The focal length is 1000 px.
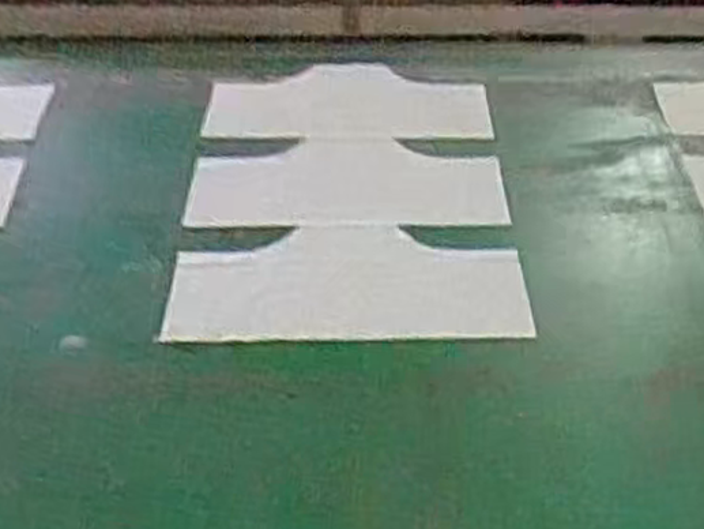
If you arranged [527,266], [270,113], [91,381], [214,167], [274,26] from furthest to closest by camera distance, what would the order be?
[274,26] > [270,113] > [214,167] > [527,266] > [91,381]

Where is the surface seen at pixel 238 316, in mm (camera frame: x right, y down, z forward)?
(-102, 47, 906)

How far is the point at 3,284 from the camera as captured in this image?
0.953m

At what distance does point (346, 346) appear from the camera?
88.6 cm

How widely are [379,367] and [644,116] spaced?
540 millimetres

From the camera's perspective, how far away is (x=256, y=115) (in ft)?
3.937

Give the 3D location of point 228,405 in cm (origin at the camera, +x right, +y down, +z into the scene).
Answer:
(-10.2, 11.6, 82.9)

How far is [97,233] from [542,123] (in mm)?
528

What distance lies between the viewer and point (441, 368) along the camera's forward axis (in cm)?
86.3

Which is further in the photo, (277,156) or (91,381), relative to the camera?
(277,156)

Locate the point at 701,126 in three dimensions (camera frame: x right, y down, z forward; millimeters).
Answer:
(420, -166, 1180)

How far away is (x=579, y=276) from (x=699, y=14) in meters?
0.650

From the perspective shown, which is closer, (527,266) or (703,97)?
(527,266)

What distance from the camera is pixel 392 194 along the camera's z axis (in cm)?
107.1

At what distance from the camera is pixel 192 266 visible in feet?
3.161

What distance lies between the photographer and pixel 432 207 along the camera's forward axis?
1045 mm

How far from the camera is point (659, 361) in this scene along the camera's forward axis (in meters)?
0.866

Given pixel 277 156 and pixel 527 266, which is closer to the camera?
pixel 527 266

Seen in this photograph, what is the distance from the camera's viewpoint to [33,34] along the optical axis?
1465 millimetres

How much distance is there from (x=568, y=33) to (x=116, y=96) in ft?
2.130

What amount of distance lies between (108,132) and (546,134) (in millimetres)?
519

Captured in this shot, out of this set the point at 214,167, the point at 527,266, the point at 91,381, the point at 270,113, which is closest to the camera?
the point at 91,381

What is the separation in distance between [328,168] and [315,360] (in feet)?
1.004
